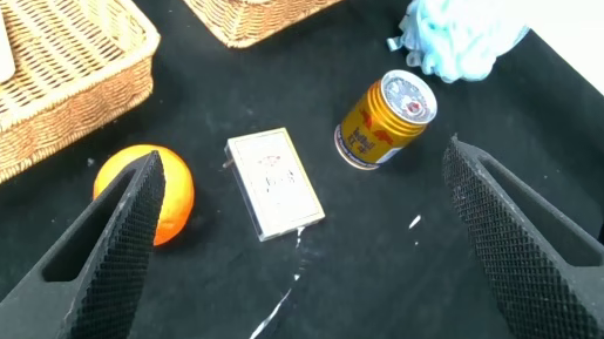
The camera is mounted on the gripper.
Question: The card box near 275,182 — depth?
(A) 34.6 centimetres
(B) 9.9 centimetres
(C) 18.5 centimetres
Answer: A

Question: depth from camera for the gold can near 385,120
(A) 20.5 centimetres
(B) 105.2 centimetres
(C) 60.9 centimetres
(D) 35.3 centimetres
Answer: D

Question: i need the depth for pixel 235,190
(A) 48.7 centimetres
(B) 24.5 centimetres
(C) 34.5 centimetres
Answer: C

